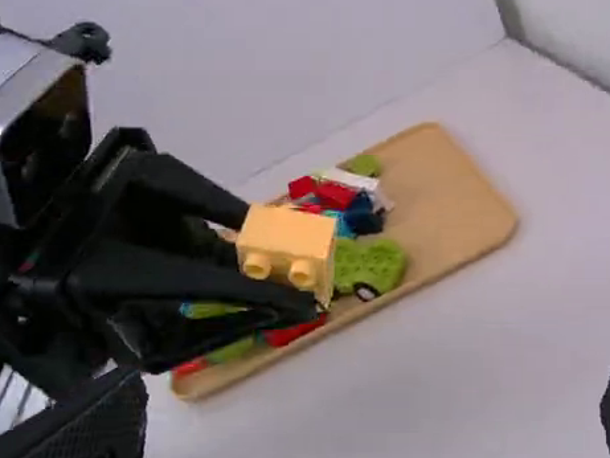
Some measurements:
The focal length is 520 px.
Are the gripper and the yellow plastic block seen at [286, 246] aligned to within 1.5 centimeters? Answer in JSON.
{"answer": false}

